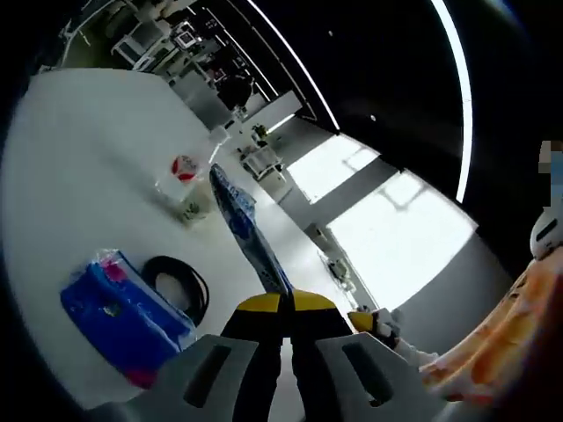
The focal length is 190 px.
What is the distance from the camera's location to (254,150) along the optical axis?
331.1 cm

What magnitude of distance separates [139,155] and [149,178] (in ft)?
0.21

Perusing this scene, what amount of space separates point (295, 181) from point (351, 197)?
1518mm

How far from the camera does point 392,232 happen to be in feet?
7.67

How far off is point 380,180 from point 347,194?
649 millimetres

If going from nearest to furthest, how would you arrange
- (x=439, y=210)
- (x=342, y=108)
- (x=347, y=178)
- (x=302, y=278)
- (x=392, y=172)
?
(x=302, y=278) → (x=439, y=210) → (x=392, y=172) → (x=347, y=178) → (x=342, y=108)

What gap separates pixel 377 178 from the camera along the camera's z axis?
302.2cm

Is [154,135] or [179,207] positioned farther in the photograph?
[154,135]

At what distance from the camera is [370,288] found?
206.0cm

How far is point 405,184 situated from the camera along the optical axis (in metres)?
2.68

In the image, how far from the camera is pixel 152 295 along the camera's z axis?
140 millimetres

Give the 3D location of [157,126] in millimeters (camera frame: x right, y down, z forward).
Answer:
(-384, -247, 414)

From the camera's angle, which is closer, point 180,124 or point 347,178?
point 180,124

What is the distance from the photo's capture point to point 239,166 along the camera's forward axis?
1.04 meters

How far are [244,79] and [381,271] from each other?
10.753ft

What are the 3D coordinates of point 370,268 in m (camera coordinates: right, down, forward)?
(1.122, 0.794, 2.234)

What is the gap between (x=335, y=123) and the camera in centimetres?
436.7
